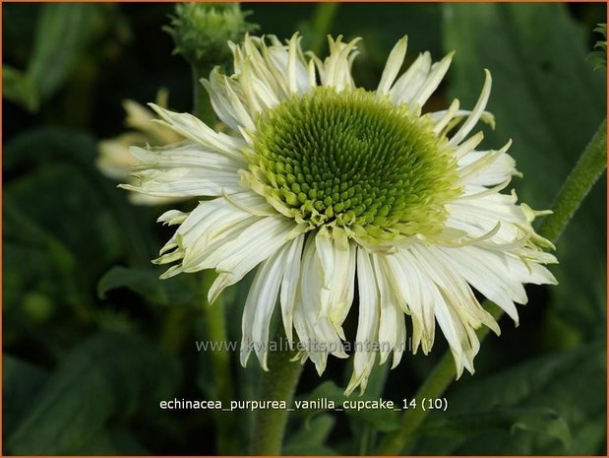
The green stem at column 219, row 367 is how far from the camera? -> approx. 30 centimeters
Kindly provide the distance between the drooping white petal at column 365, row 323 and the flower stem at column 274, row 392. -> approx. 3 centimeters
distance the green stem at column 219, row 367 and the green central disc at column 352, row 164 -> approx. 7 centimeters
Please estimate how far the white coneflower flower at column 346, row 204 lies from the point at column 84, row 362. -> approx. 11 centimeters
